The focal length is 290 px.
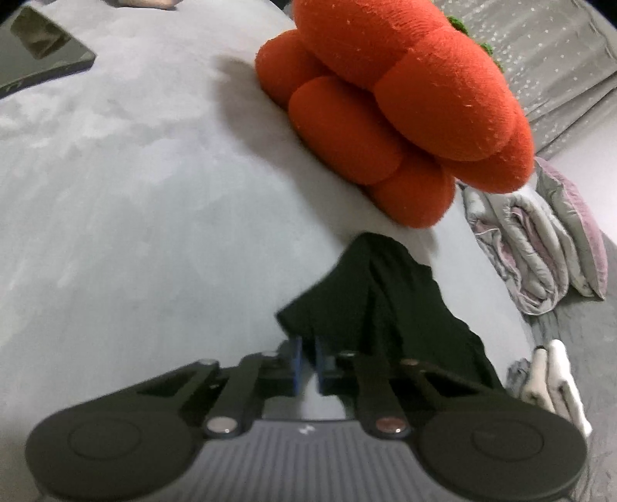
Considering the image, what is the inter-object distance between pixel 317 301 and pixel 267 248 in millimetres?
45

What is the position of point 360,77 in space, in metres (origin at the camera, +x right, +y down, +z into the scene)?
(0.044, -0.161, 0.197)

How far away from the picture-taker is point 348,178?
0.977 ft

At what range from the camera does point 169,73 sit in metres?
0.196

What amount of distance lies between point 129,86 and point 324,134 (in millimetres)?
184

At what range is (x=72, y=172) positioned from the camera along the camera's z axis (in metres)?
0.105

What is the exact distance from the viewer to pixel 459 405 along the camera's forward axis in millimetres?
66

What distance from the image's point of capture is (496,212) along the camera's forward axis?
0.771 metres

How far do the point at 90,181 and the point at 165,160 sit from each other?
0.053m

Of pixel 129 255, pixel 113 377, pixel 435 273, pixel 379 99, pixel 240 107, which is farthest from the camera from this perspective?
pixel 435 273

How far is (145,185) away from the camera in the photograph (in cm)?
13.5

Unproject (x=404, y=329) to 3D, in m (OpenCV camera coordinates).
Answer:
(0.080, 0.047, 0.224)

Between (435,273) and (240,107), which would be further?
(435,273)

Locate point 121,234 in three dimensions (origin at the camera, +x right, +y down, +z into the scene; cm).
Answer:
(-8.7, -1.8, 11.5)

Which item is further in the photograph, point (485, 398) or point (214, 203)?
point (214, 203)

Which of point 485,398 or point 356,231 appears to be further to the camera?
point 356,231

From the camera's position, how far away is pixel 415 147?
279 mm

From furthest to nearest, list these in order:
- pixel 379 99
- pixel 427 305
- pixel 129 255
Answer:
pixel 427 305, pixel 379 99, pixel 129 255

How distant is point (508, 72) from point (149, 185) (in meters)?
2.433

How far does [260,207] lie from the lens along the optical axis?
0.192 m

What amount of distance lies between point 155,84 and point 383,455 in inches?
10.70

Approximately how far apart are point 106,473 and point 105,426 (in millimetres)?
18

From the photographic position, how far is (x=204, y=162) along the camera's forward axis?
175mm
